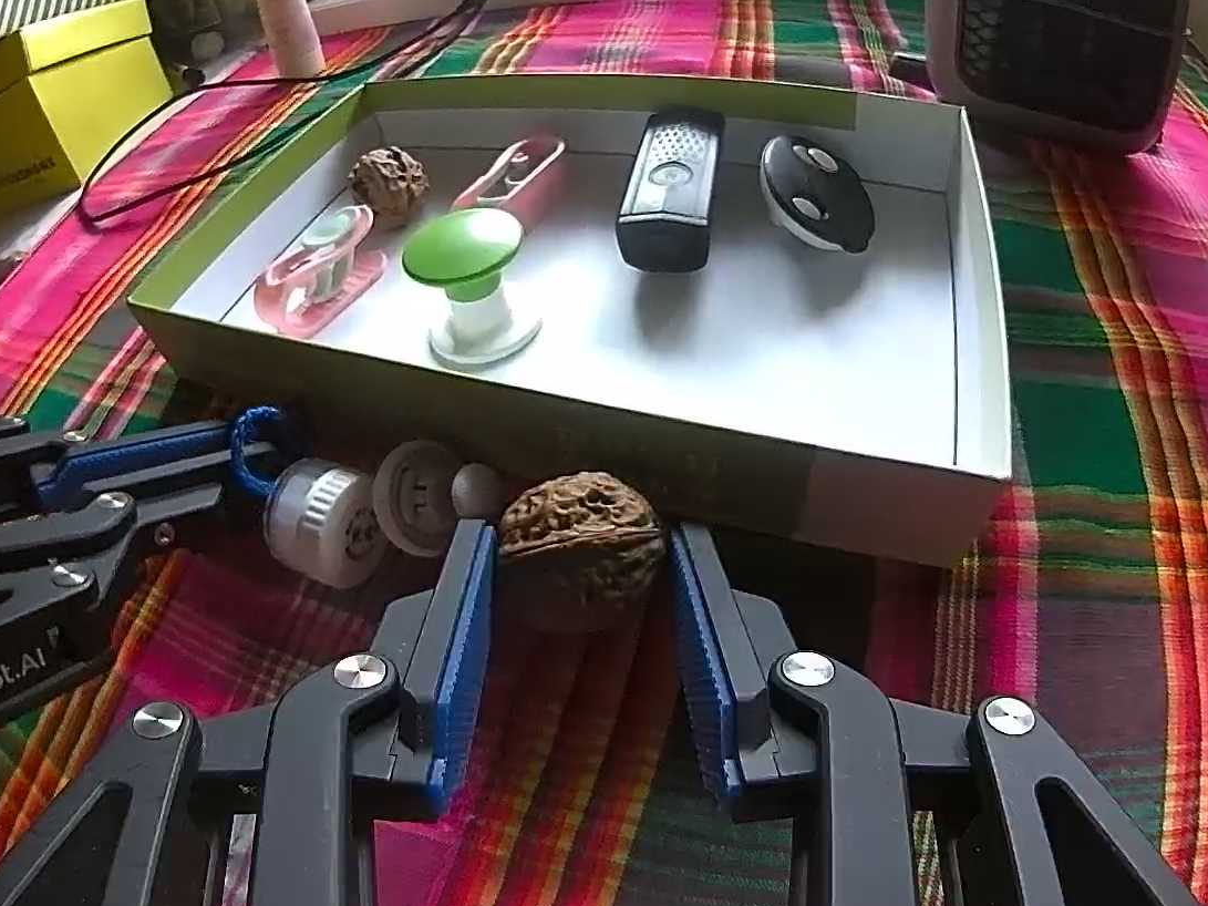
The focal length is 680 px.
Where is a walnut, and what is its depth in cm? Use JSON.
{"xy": [580, 547], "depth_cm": 11.1}
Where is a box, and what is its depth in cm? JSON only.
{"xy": [984, 315], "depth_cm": 13.9}
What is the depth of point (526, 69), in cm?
33.4
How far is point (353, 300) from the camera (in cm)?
21.9
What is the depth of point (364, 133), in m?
0.277
